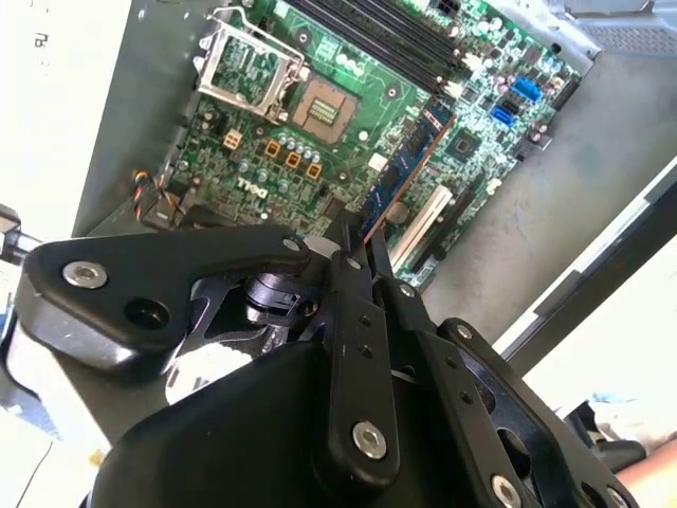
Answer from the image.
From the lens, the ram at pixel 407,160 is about 0.147 m away.
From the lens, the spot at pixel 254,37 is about 0.288 m away.
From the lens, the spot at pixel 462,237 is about 0.377 m away.
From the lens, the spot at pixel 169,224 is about 0.307 m away.
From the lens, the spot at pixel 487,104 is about 0.319 m away.
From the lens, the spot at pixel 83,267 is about 0.071 m away.
